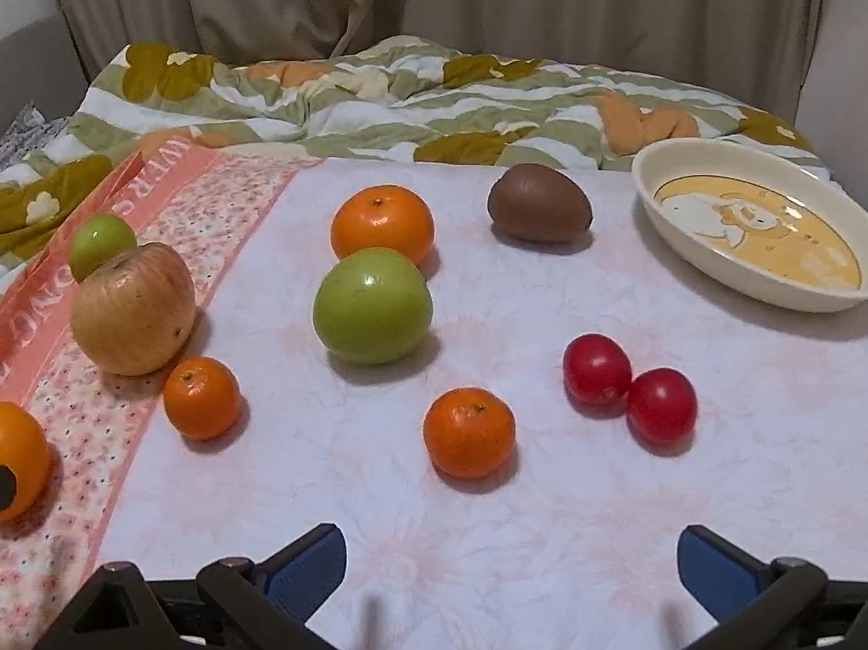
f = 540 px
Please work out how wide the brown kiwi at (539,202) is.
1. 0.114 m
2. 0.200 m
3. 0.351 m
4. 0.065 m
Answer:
4
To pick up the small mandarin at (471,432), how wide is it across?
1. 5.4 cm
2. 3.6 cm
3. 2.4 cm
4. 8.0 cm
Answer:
2
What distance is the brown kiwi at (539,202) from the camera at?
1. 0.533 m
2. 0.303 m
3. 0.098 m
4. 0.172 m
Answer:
2
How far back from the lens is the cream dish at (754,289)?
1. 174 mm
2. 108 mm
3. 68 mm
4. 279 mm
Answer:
4
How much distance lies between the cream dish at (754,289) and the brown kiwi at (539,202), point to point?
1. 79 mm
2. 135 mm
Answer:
2
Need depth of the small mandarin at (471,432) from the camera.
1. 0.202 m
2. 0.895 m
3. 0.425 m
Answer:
1
